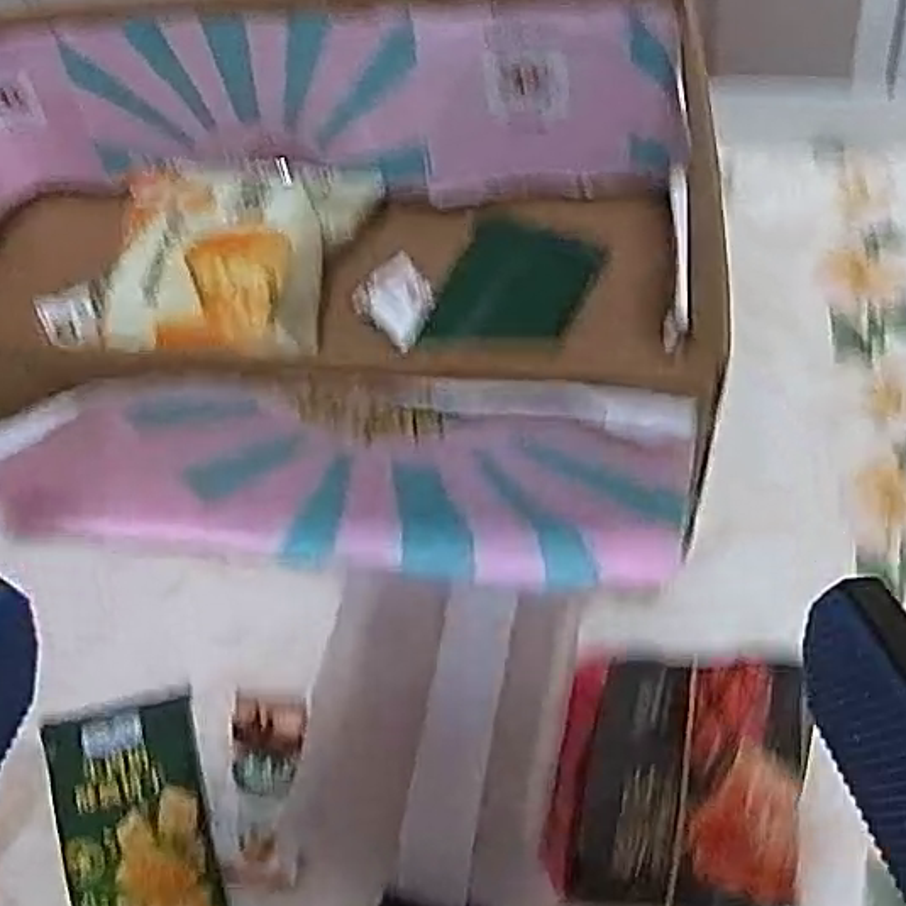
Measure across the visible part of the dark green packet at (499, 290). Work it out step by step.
Physical size ≈ 4.9 cm
Edge pixels: (449, 269), (571, 321)
Size in pixels = √((571 - 449)² + (321 - 269)²) = 133 px
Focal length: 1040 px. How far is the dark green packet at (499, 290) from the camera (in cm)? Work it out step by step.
Distance = focal length · physical size / size in pixels = 1040 · 4.9 / 133 = 38.3 cm
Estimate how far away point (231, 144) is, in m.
0.422
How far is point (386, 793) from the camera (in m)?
0.248
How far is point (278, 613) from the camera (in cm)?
31.8
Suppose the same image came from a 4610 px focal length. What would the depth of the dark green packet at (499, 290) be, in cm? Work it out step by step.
Distance = focal length · physical size / size in pixels = 4610 · 4.9 / 133 = 169.8 cm
